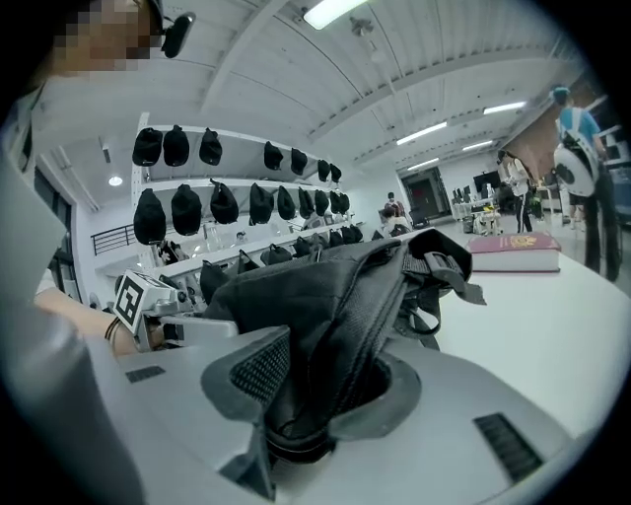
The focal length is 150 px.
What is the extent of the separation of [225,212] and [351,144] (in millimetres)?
3657

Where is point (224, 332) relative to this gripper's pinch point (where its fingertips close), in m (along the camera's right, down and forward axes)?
(-0.089, 0.033, 0.030)

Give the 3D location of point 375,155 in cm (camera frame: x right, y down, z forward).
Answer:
(174.1, -276.9, 356.8)

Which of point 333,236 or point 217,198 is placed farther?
point 333,236

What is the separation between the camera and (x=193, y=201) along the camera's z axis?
0.558m

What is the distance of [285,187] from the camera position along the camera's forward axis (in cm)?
113.3

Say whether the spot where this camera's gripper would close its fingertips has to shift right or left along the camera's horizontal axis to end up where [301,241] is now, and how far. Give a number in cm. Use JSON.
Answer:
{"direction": "left", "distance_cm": 8.2}

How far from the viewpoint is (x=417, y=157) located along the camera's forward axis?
3.971 metres

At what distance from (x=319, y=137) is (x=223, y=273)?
2.874 metres

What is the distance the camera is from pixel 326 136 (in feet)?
8.122

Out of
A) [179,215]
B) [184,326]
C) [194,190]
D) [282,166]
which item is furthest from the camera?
[282,166]

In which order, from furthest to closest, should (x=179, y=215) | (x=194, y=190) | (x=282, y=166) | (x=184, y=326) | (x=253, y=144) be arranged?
1. (x=282, y=166)
2. (x=253, y=144)
3. (x=194, y=190)
4. (x=179, y=215)
5. (x=184, y=326)

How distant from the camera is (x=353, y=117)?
196.1 centimetres

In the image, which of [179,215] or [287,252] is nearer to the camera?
[179,215]

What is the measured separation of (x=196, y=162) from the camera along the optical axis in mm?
924

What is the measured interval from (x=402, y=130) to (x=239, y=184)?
413.6 centimetres

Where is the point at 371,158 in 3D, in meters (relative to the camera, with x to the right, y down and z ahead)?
(1.652, -2.722, 3.666)

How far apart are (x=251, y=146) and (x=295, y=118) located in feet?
5.181

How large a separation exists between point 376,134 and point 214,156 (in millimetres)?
3686

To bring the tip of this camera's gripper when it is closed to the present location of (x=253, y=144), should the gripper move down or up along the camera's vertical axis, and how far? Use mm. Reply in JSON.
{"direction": "up", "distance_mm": 955}

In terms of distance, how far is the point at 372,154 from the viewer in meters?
3.605

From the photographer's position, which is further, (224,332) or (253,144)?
(253,144)

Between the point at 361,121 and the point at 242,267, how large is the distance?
132.18 inches

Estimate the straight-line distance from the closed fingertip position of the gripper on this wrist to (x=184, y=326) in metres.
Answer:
0.134

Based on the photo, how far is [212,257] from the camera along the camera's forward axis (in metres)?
0.677

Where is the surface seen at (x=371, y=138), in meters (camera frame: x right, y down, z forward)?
(1.403, -2.791, 2.945)

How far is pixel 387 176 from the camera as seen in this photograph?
429.9 centimetres
